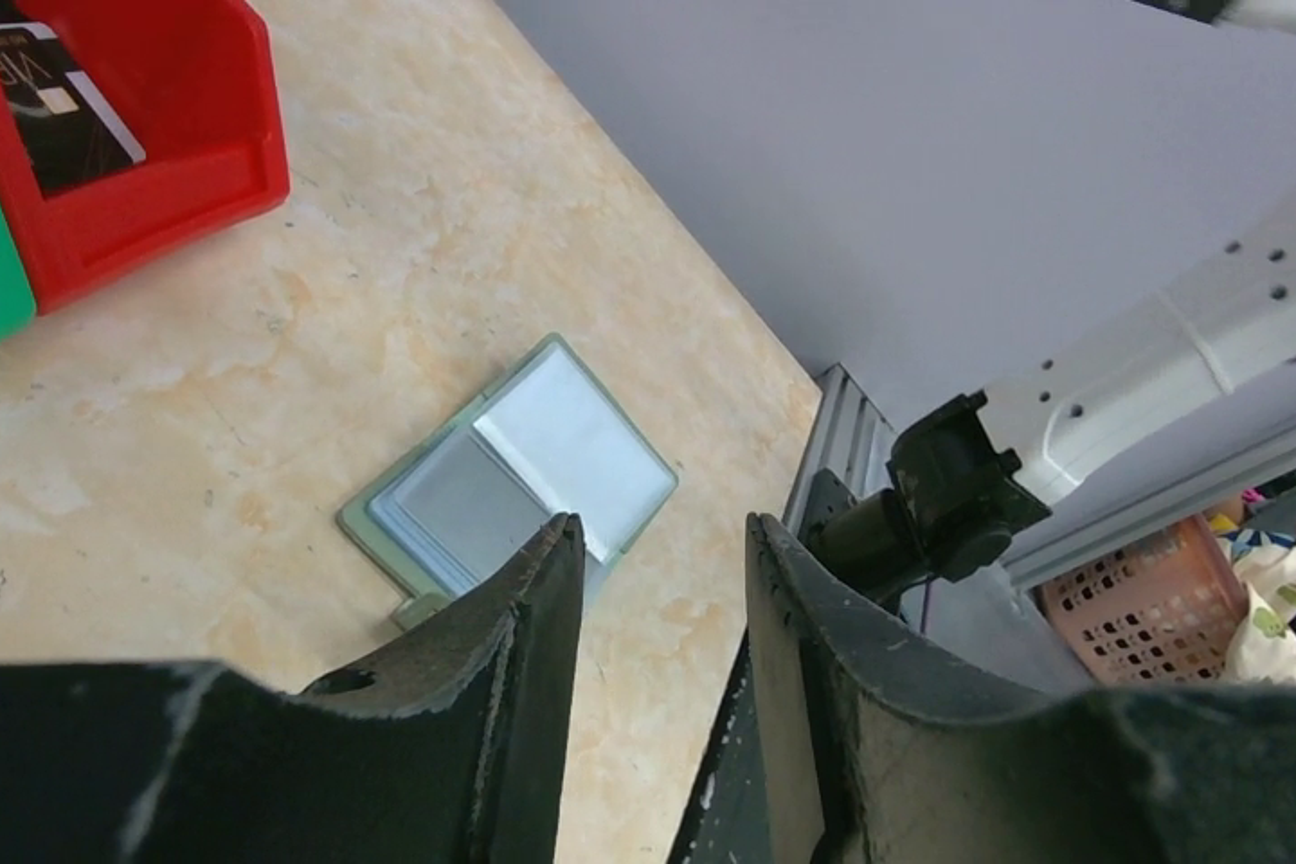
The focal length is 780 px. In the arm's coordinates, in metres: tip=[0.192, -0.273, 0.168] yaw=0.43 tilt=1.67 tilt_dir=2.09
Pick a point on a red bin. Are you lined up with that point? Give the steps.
Red bin: at (175, 62)
Where the gripper would land if it went straight down: (315, 795)
Error right in the picture: about -0.156 m
Error up in the picture: about 0.212 m
Picture right, in the arm's axes = (cos(yaw), sin(yaw)) = (cos(0.43), sin(0.43)) = (0.909, 0.417)
Picture up, in the arm's axes = (-sin(yaw), cos(yaw)) = (-0.417, 0.909)
Move = error right * picture right + error up * picture up = -0.156 * (0.909, 0.417) + 0.212 * (-0.417, 0.909) = (-0.230, 0.128) m
Goal = tip + move = (0.192, -0.273) + (-0.230, 0.128) = (-0.038, -0.145) m
Distance to move = sqrt((-0.230)^2 + 0.128^2) = 0.263 m
Lined up (within 0.02 m)? 0.263 >= 0.02, so no
